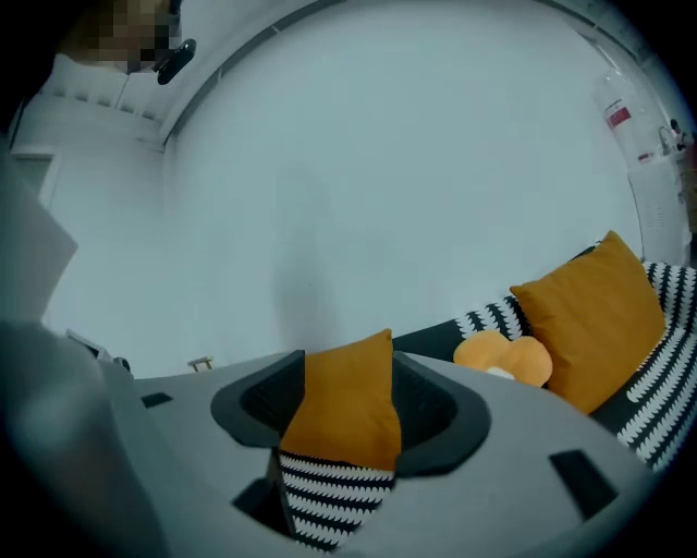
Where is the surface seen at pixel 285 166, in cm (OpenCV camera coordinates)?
(-24.8, -42.2, 54.3)

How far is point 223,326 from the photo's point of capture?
0.760m

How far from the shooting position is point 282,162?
0.545 metres

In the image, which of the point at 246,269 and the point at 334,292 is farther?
the point at 246,269

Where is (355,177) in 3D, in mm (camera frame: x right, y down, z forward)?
(16, -315, 480)

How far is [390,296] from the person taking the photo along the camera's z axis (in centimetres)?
49.5

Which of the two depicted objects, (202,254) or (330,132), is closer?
(330,132)

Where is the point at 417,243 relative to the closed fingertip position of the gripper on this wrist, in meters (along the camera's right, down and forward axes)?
(0.201, -0.148, 0.349)

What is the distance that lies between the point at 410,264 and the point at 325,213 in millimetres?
315

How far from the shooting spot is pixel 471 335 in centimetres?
38.4

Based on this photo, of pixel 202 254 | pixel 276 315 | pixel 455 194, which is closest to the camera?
pixel 455 194

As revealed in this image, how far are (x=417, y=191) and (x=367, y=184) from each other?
0.153 meters

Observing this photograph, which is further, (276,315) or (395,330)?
(276,315)

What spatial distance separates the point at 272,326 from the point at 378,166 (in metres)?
0.719

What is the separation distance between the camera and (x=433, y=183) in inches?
16.48

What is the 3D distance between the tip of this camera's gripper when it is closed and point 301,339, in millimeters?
574

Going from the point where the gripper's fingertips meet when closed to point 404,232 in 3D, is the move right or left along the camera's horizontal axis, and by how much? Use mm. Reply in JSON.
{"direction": "right", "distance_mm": 164}

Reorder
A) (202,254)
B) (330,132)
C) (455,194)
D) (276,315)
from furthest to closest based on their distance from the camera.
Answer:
(202,254)
(276,315)
(330,132)
(455,194)

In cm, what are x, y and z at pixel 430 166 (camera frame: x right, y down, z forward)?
(23.9, -32.9, 41.3)

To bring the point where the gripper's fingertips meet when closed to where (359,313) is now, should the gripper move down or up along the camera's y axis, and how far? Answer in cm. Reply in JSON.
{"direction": "down", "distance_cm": 6.7}

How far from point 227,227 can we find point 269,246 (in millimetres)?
303

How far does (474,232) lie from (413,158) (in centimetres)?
28.6

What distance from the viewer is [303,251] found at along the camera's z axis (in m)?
0.562

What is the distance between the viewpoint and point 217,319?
770 millimetres

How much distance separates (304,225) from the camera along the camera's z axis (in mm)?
548

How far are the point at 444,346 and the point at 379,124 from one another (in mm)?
720

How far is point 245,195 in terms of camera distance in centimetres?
61.3
